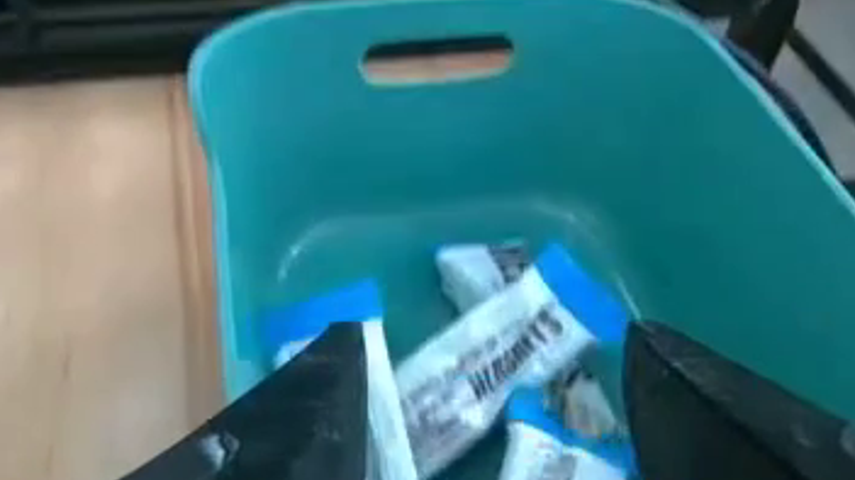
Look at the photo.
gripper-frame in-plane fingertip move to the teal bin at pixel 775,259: right: 75 millimeters, down: 23 millimeters
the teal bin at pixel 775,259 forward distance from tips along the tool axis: 91 millimeters
